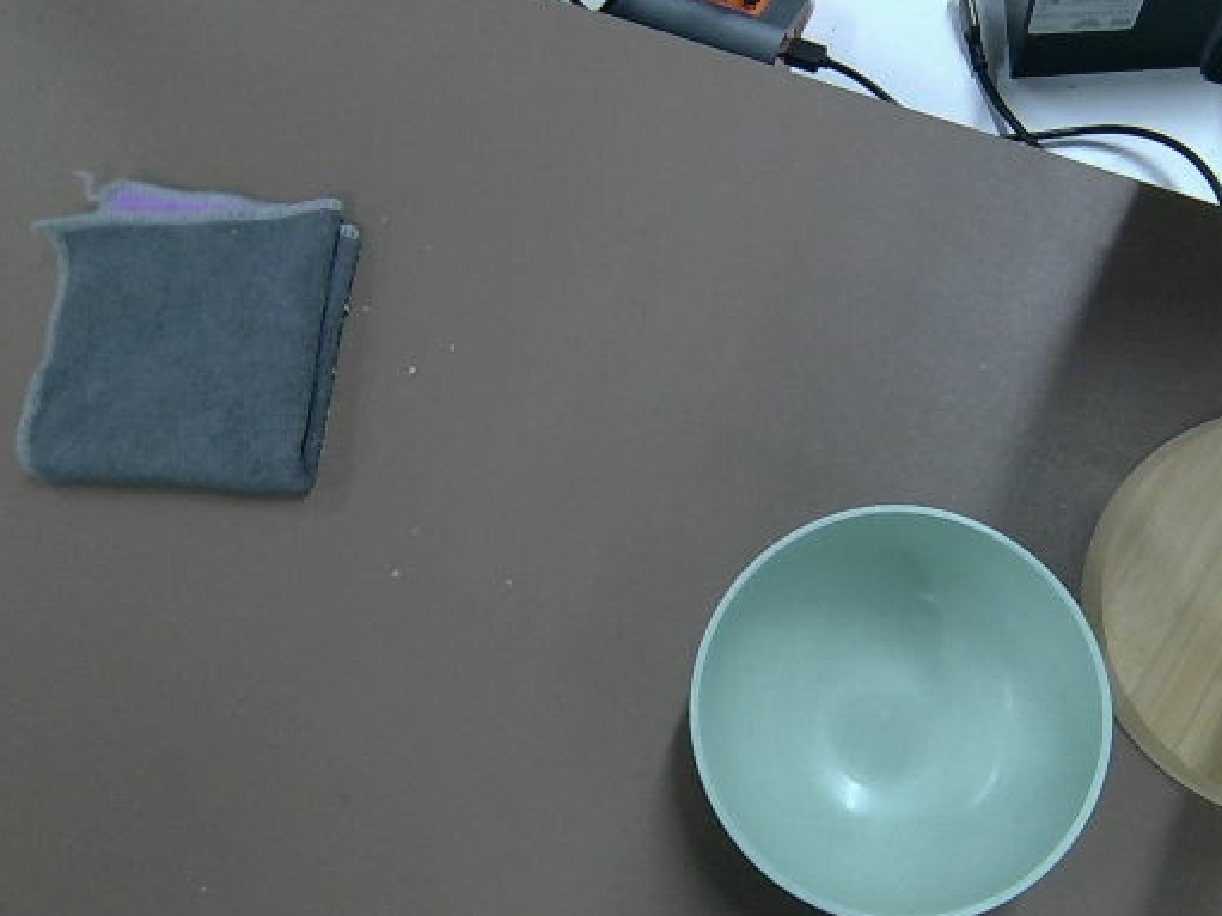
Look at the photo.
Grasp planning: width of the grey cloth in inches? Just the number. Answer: 5.0
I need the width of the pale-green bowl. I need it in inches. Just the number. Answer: 5.3
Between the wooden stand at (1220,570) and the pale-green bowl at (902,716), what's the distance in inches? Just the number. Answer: 5.0
